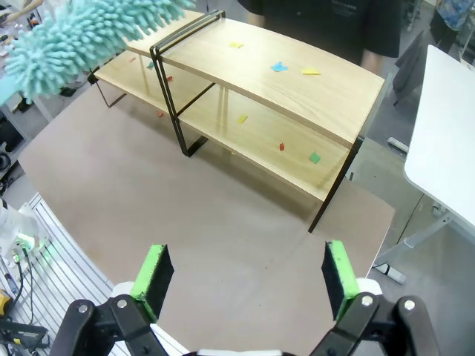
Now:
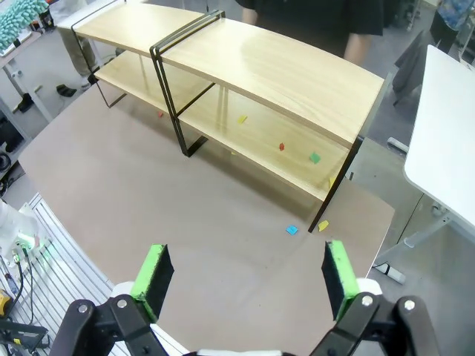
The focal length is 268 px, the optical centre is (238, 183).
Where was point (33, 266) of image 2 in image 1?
[33, 266]
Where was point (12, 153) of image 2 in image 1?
[12, 153]
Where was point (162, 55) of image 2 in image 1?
[162, 55]
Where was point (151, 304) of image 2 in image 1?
on the gripper
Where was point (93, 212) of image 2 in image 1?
[93, 212]
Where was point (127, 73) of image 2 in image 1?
[127, 73]
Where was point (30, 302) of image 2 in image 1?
[29, 302]
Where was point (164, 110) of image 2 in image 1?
[164, 110]
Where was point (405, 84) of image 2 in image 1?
[405, 85]
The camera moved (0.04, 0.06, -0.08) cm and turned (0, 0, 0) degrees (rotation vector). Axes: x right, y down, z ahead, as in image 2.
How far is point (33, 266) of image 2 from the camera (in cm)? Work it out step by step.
Match in image 1: (33, 266)
Lens distortion: too large to triangulate
Depth ≈ 72.9 cm
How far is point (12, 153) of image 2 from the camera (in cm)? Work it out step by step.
Match in image 1: (12, 153)
Lens distortion: too large to triangulate
Depth ≈ 170.5 cm
